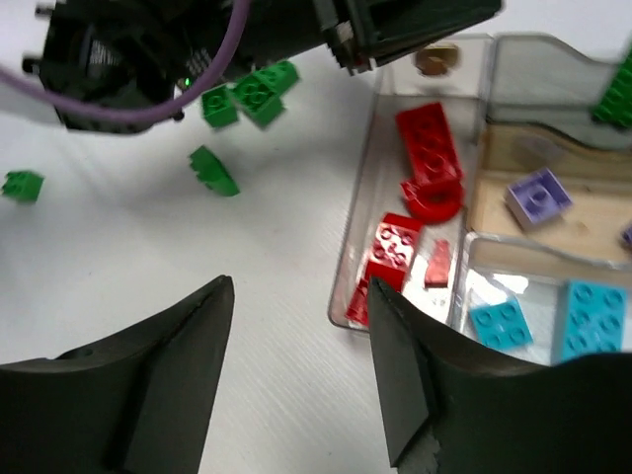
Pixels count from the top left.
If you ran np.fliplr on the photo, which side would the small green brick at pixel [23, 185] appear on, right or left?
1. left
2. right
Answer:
2
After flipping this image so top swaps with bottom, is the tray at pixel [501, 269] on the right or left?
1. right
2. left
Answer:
1
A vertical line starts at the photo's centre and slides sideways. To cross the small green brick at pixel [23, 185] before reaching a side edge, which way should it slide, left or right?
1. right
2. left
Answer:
2
